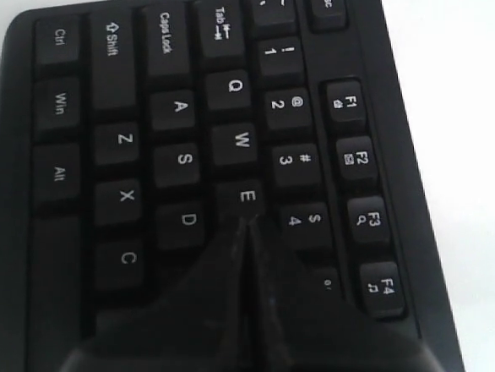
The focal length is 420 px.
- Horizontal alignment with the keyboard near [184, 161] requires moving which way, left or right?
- Left
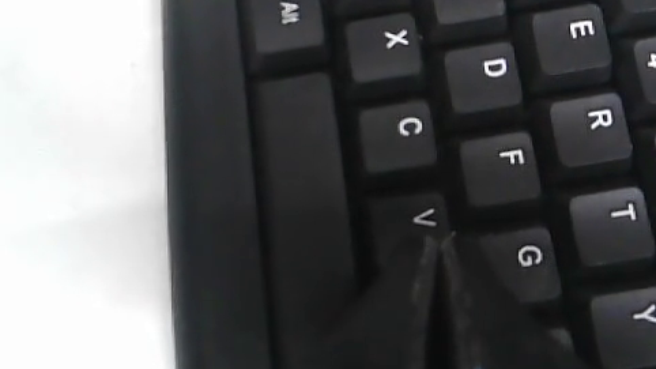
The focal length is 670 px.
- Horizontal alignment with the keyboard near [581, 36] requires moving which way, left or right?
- Right
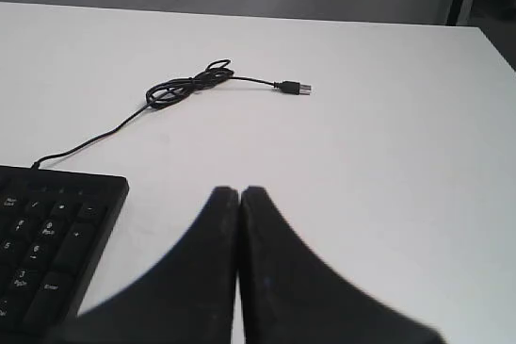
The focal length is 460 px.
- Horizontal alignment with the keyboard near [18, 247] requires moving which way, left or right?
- Left
